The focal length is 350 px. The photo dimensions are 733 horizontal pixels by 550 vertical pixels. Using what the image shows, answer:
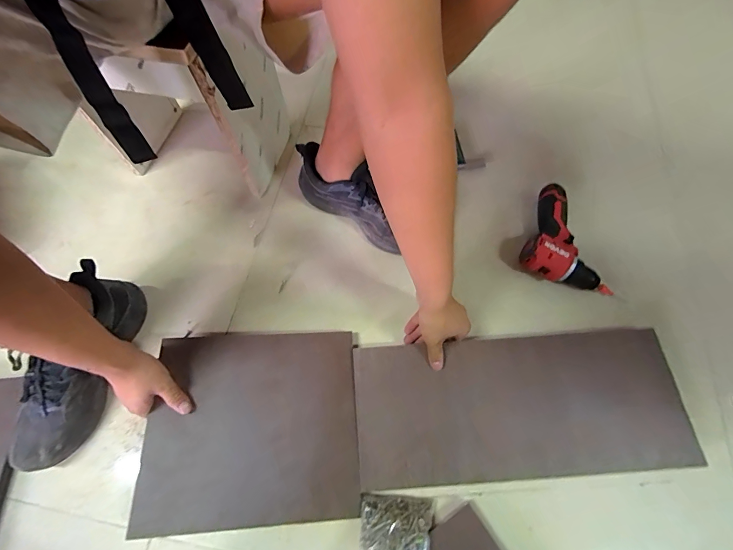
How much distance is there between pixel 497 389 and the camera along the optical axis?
55.5 cm

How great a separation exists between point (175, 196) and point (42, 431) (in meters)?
0.471

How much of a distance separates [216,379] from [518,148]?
111.3cm

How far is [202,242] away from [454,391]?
0.549 metres

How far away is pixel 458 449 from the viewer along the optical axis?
519 mm

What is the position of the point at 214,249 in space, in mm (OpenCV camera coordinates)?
(-301, -51, 693)

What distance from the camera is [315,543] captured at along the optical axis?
0.489 meters

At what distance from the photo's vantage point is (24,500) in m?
0.509

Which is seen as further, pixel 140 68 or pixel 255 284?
pixel 255 284

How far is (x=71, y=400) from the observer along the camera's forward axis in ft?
1.666

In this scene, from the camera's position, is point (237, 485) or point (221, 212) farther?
point (221, 212)

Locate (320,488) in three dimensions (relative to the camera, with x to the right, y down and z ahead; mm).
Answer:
(-64, 297, 491)

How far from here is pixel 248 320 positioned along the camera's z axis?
620 millimetres

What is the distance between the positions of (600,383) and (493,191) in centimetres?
40.2

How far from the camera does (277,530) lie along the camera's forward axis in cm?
49.6

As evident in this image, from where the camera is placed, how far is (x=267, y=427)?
1.729 feet

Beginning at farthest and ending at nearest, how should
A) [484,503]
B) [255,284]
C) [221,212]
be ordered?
[221,212] > [255,284] > [484,503]

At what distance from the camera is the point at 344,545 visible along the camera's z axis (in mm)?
487

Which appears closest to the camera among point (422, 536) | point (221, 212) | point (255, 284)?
point (422, 536)

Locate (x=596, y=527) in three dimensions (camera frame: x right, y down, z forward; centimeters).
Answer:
(32.2, 35.2, 49.2)

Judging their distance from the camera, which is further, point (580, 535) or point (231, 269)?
point (231, 269)

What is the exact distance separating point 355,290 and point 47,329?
42.0 cm

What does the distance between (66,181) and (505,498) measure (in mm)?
1056
